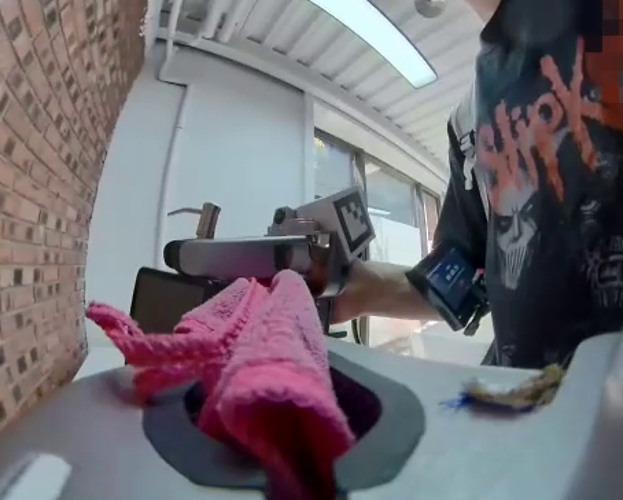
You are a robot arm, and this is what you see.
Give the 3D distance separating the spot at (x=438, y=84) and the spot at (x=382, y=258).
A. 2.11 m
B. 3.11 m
A
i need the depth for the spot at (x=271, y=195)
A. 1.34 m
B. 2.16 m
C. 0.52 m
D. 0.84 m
A
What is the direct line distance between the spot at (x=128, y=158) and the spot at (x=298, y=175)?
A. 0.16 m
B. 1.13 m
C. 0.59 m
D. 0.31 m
B
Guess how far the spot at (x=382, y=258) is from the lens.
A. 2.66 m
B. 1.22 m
A
